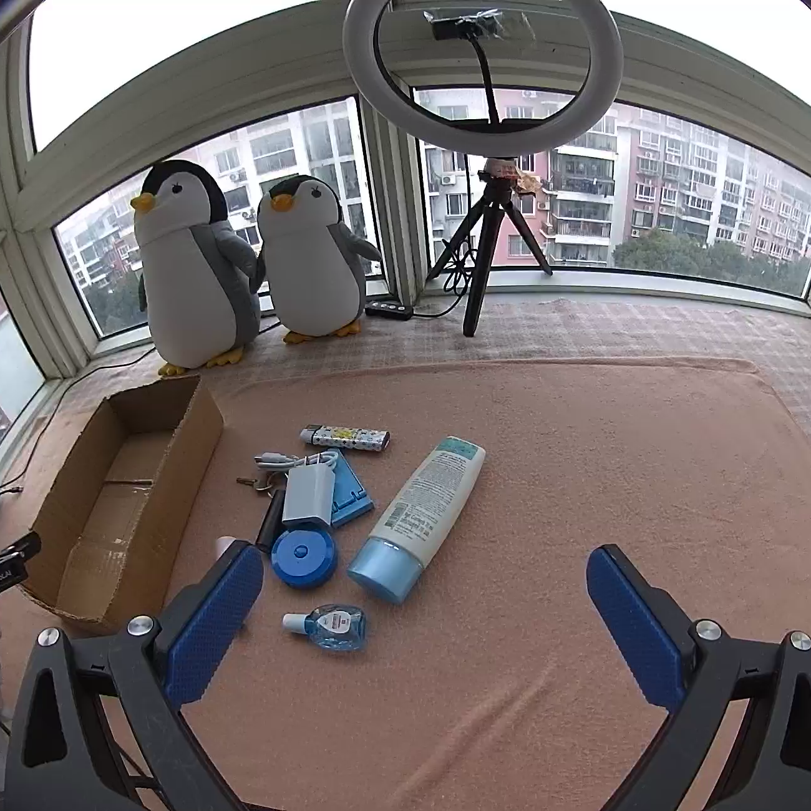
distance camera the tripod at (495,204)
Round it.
In this image, the depth of the tripod at (495,204) is roughly 39 cm.
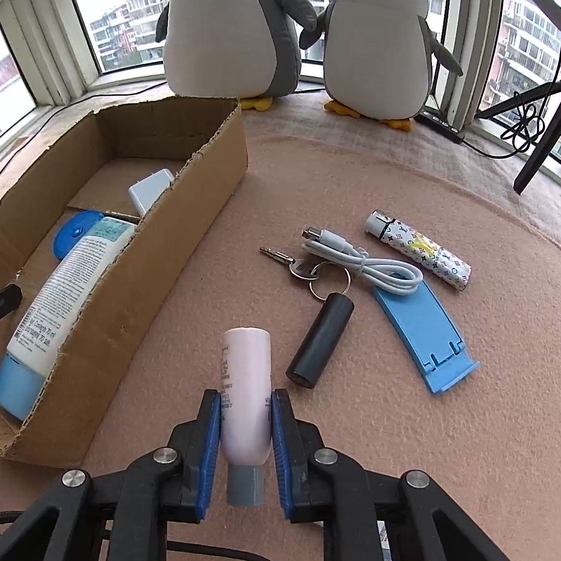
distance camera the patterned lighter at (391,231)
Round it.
In this image, the depth of the patterned lighter at (391,231) is roughly 18 cm.
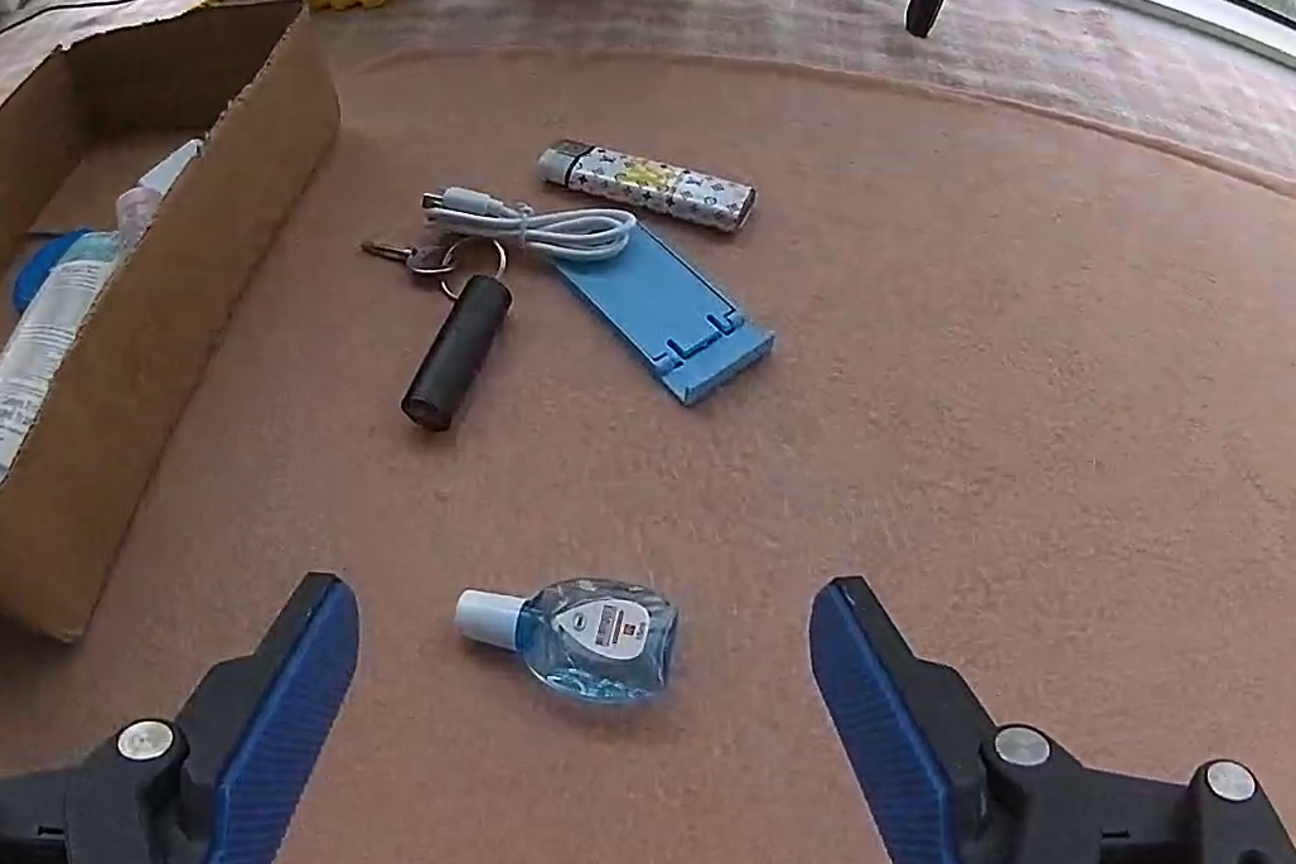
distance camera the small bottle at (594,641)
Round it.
In this image, the depth of the small bottle at (594,641) is roughly 18 cm.
